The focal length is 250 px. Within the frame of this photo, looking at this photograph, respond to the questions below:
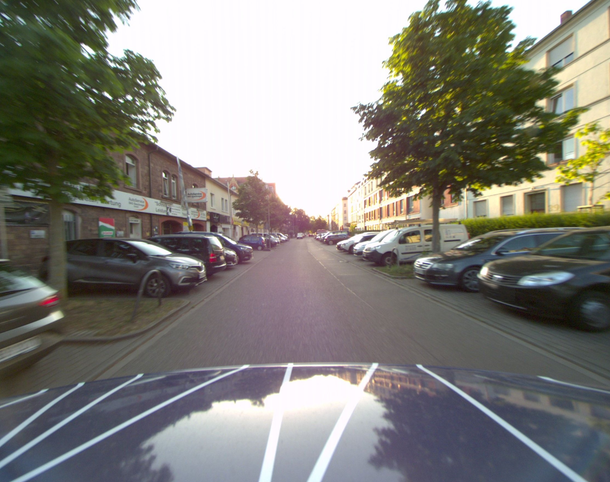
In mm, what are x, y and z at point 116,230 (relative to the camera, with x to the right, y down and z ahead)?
(-10546, -581, 13334)

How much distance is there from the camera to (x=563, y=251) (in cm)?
492

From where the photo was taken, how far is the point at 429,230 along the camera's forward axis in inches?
453

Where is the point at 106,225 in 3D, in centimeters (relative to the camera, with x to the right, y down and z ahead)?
(-1047, -80, 1254)

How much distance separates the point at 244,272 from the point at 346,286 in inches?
216

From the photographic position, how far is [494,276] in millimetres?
5048

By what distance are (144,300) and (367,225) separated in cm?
6464

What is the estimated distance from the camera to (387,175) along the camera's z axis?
1101cm

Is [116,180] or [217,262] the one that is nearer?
[116,180]

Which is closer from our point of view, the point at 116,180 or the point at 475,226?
the point at 116,180

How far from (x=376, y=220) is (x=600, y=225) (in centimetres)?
4966

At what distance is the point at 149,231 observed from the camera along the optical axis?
53.0ft

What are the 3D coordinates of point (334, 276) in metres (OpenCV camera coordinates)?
(1.11, 1.42, 10.14)

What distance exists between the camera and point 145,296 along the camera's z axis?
273 inches

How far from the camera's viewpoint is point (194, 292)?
7270 mm

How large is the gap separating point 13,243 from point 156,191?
375 inches

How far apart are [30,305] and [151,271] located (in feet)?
11.9

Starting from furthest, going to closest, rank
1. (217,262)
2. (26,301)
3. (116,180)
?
(217,262) → (116,180) → (26,301)

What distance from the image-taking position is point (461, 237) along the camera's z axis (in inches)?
452

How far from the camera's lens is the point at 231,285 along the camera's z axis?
8734mm

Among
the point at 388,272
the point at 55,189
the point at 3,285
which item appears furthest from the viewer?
the point at 388,272

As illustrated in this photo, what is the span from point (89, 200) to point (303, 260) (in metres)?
11.9
